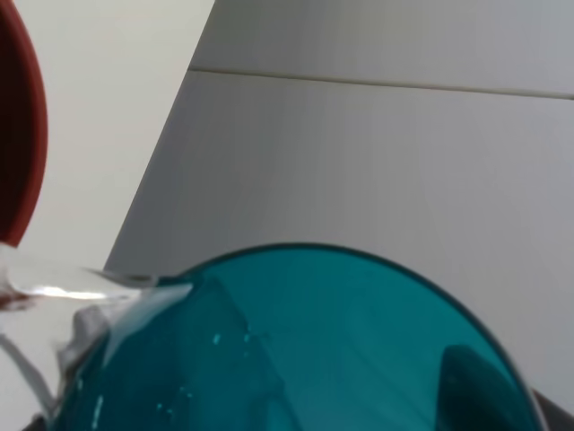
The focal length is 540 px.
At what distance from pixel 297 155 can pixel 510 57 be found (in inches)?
6.21

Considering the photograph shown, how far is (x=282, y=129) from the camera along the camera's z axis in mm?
397

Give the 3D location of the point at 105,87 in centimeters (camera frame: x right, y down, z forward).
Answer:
(-8.3, -5.9, 25.0)

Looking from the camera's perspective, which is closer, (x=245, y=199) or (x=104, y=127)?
(x=104, y=127)

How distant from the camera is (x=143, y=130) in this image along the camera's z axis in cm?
27.8

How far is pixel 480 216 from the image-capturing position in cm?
33.9

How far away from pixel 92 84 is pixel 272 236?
163 millimetres

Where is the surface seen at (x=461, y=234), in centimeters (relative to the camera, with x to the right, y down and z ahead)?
(10.6, 1.1, 33.7)

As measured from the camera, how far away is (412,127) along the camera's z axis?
0.371 meters

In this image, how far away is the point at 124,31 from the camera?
0.834 ft

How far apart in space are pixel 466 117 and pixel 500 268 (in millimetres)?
105

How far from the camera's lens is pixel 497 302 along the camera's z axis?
0.319m

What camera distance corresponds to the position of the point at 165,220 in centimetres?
39.5

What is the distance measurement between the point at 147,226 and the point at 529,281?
255 millimetres

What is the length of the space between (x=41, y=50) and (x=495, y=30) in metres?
0.298

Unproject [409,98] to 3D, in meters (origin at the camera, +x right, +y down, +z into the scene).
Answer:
(0.083, -0.082, 0.379)

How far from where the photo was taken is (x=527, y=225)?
33.1 centimetres

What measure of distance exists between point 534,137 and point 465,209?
2.55 inches

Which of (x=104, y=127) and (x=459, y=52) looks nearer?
(x=104, y=127)

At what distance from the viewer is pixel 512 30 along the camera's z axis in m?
0.379
